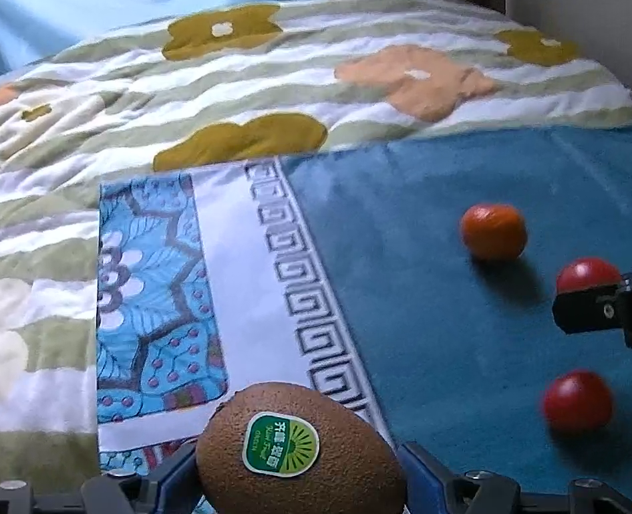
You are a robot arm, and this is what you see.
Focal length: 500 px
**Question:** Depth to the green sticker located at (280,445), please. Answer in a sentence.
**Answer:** The green sticker located at (280,445) is at a depth of 11.7 centimetres.

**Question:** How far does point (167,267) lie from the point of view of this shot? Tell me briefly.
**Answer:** The z-distance from the camera to point (167,267) is 27.9 centimetres.

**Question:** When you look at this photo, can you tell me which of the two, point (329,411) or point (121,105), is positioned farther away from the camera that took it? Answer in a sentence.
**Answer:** In terms of distance to the camera, between point (329,411) and point (121,105) the larger belongs to point (121,105).

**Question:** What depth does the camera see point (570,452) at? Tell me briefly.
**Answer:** Point (570,452) appears at a camera distance of 19.5 centimetres.

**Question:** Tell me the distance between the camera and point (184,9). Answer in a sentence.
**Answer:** In this image, the depth of point (184,9) is roughly 135.8 centimetres.

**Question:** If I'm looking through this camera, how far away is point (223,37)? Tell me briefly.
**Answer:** The distance from the camera to point (223,37) is 101.3 centimetres.

